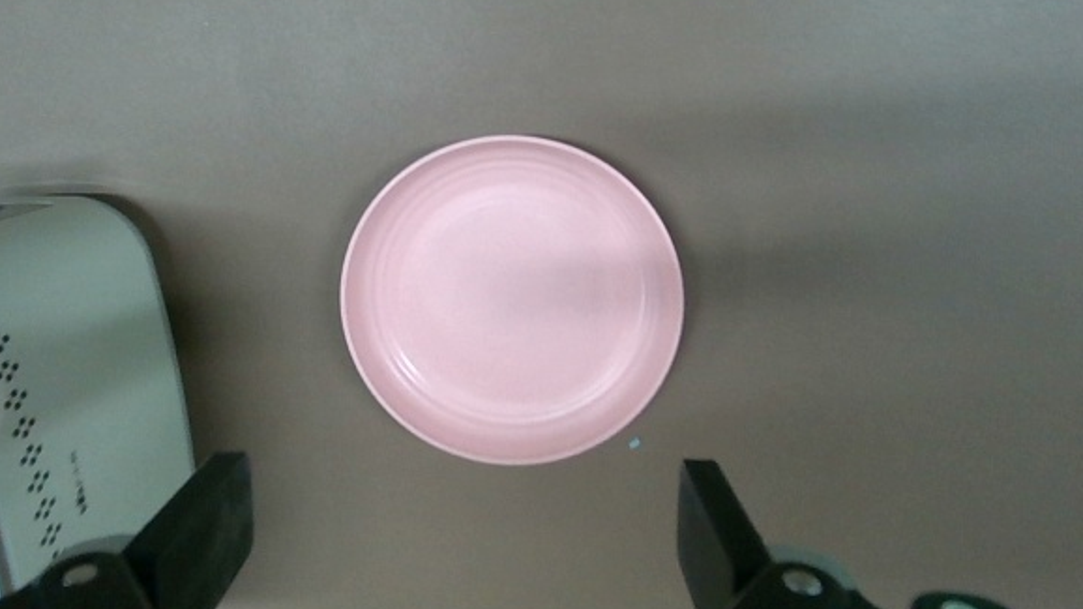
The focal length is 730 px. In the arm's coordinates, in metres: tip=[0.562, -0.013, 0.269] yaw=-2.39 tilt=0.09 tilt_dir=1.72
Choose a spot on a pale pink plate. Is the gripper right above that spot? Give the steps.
Pale pink plate: at (512, 298)
Spot straight below the gripper: (517, 254)
Gap right in the picture ≈ -0.004 m
Gap up in the picture ≈ -0.028 m
Picture right, in the arm's axes = (cos(yaw), sin(yaw)) = (cos(-2.39), sin(-2.39)) = (-0.731, -0.683)
Picture up, in the arm's axes = (-sin(yaw), cos(yaw)) = (0.683, -0.731)
Move = gap right × picture right + gap up × picture up = -0.004 × (-0.731, -0.683) + (-0.028) × (0.683, -0.731) = (-0.016, 0.023) m
New position = tip + move = (0.562, -0.013) + (-0.016, 0.023) = (0.546, 0.010) m
Distance to move = √((-0.016)² + 0.023²) = 0.028 m
Lined up (within 0.02 m)? 0.028 ≥ 0.02, so no
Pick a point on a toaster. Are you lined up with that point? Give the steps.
Toaster: at (45, 401)
Spot straight below the gripper: (517, 254)
Gap right in the picture ≈ -0.213 m
Gap up in the picture ≈ -0.042 m
Picture right, in the arm's axes = (cos(yaw), sin(yaw)) = (cos(-2.39), sin(-2.39)) = (-0.731, -0.683)
Picture up, in the arm's axes = (-sin(yaw), cos(yaw)) = (0.683, -0.731)
Move = gap right × picture right + gap up × picture up = -0.213 × (-0.731, -0.683) + (-0.042) × (0.683, -0.731) = (0.127, 0.176) m
New position = tip + move = (0.562, -0.013) + (0.127, 0.176) = (0.689, 0.163) m
Distance to move = √(0.127² + 0.176²) = 0.217 m
Lined up (within 0.02 m)? 0.217 ≥ 0.02, so no
